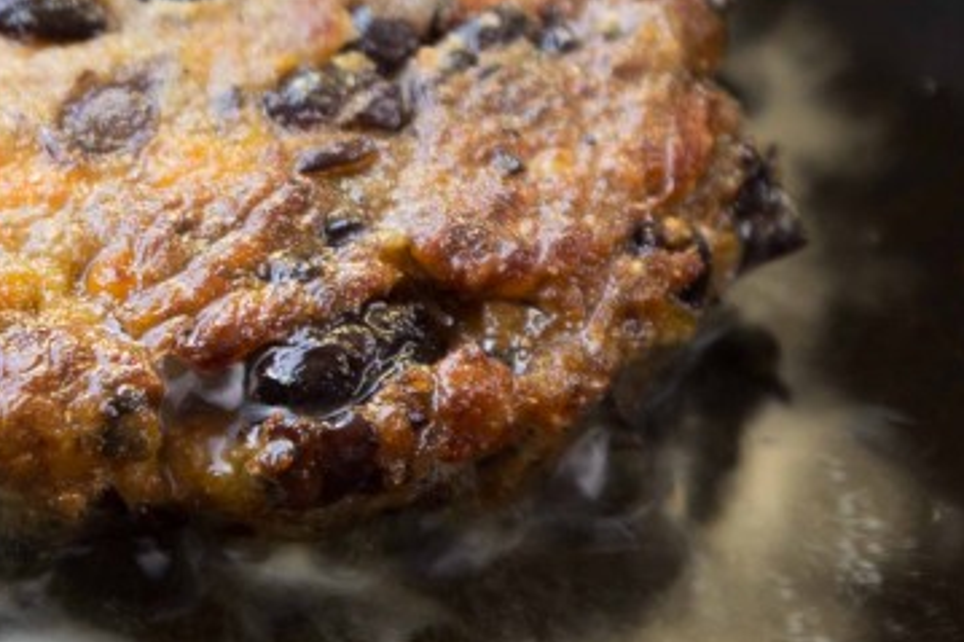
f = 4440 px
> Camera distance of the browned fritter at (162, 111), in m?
0.310
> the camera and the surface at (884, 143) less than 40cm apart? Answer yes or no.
Yes.
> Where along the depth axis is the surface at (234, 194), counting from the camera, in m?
0.301
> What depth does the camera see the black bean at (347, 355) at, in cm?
29.1
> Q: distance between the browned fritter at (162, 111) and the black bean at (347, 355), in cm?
2.7
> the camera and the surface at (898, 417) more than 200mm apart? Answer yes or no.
Yes.
